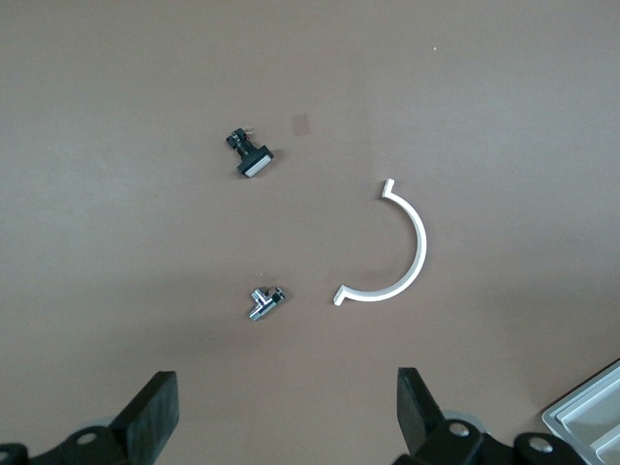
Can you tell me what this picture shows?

A few small parts, including a white curved piece, a shiny T-shaped fitting and a small black part, lie spread out on a plain beige-grey surface, with dark gripper fingers at the bottom edge and part of a pale tray in the corner.

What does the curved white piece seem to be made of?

It looks like it is made of plastic.

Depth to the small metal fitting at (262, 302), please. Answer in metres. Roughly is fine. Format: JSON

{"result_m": 0.54}

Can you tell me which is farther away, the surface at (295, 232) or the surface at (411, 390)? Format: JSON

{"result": "surface at (295, 232)"}

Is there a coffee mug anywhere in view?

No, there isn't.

